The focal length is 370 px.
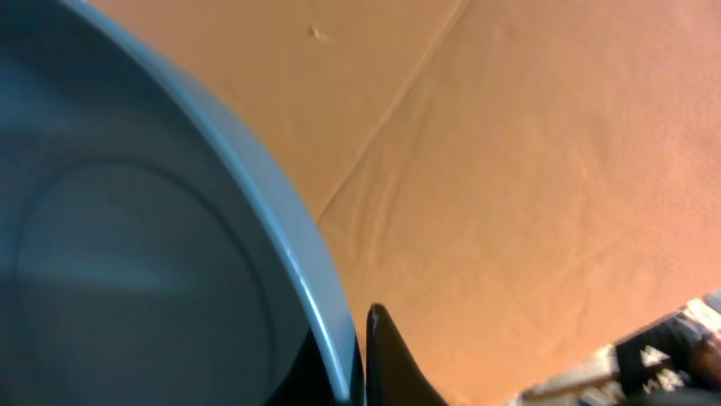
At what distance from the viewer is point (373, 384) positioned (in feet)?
0.218

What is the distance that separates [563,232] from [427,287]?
19.0cm

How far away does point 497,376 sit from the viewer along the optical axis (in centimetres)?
56.0

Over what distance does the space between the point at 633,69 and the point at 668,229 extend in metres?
0.180

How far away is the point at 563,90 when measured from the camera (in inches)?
13.92

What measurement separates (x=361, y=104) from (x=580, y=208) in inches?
10.68

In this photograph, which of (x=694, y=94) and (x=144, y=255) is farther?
(x=694, y=94)

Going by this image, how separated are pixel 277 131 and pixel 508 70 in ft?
0.918

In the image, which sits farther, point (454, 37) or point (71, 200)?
point (454, 37)

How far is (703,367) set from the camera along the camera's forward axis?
4.122 ft

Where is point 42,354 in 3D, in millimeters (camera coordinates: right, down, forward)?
(-139, 68, 161)

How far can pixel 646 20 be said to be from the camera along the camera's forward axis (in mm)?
311

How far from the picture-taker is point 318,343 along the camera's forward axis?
7.3 centimetres

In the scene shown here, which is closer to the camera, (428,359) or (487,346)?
(487,346)

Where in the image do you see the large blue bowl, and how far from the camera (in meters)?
(136, 227), 0.144 meters

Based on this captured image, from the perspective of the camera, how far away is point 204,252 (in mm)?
138

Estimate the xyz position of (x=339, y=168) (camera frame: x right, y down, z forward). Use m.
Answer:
(-0.022, -0.042, 0.472)

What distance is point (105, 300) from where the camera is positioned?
6.03 inches
